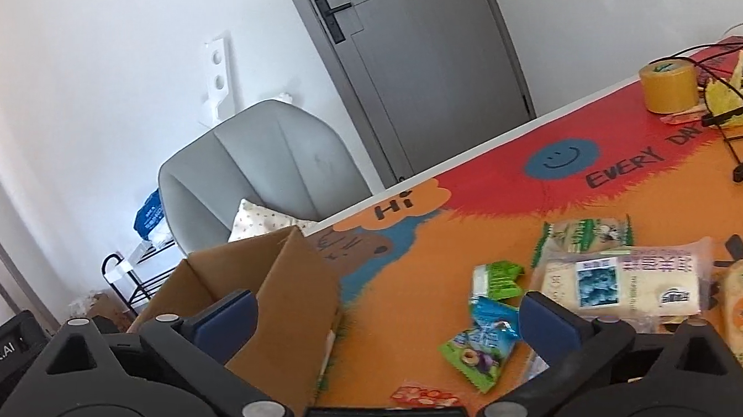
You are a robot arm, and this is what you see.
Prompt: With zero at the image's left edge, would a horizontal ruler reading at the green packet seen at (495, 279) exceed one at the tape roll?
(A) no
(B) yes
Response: A

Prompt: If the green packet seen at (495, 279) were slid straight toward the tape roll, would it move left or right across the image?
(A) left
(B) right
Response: B

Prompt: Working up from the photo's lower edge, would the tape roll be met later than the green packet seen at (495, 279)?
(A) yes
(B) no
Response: A

